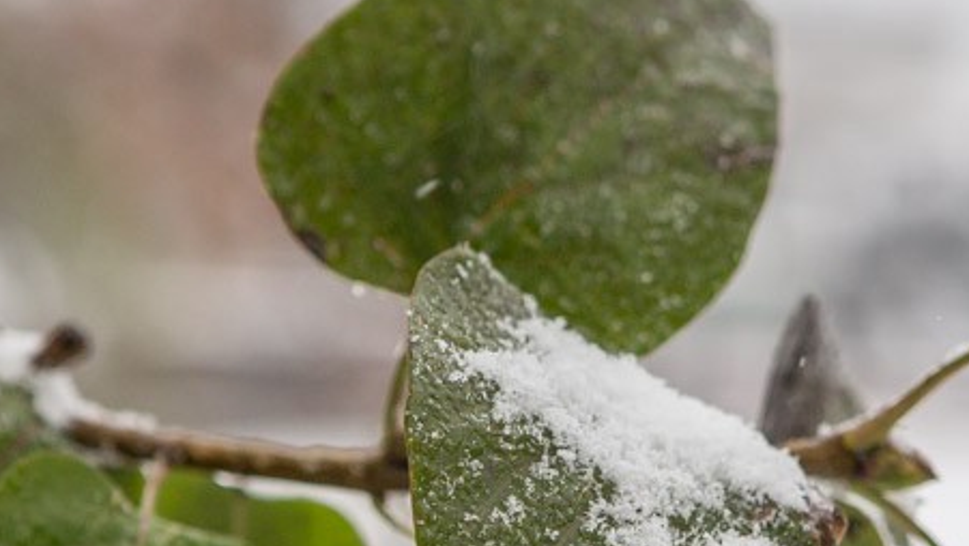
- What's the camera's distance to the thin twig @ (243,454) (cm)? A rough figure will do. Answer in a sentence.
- The thin twig @ (243,454) appears at a camera distance of 21 cm.
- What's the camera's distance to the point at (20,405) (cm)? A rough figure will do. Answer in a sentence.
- The point at (20,405) appears at a camera distance of 21 cm.
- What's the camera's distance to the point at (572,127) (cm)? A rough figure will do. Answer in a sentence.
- The point at (572,127) appears at a camera distance of 21 cm.
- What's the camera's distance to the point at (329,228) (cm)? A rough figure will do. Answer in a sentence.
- The point at (329,228) appears at a camera distance of 21 cm.
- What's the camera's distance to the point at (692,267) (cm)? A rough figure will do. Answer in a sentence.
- The point at (692,267) appears at a camera distance of 20 cm.
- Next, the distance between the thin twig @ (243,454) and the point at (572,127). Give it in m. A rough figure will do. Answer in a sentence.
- Measured point to point, the thin twig @ (243,454) and the point at (572,127) are 0.04 m apart.
